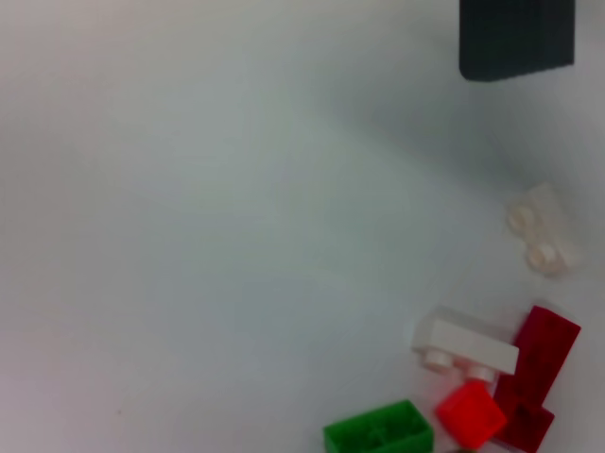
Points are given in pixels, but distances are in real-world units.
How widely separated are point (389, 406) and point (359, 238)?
5.8 cm

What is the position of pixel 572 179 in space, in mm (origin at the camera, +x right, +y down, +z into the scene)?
(106, -20, 232)

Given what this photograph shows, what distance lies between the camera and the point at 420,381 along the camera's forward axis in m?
0.197

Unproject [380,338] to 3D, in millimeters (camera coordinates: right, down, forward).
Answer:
(25, 37, 198)

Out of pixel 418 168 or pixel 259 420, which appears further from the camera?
pixel 418 168

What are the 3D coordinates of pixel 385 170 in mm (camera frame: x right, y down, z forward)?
(29, -22, 214)

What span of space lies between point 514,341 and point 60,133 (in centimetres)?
17.3

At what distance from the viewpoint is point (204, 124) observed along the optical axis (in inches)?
7.92

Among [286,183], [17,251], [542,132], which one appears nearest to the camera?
[17,251]

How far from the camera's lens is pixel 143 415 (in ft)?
0.571

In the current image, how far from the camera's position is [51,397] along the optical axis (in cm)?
17.0

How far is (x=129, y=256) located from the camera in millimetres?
184

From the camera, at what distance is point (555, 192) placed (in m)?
0.228

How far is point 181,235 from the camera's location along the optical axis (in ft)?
0.623

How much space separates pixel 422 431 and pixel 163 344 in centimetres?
8.6

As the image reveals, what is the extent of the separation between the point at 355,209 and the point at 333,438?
0.078 metres

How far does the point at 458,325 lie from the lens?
0.674 feet

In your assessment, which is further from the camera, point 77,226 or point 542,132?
point 542,132

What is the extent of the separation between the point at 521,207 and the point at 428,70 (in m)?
0.065

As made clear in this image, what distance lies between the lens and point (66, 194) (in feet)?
0.605

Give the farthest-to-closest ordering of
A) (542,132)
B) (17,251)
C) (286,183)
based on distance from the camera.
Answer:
(542,132), (286,183), (17,251)

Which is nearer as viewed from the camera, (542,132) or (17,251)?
(17,251)
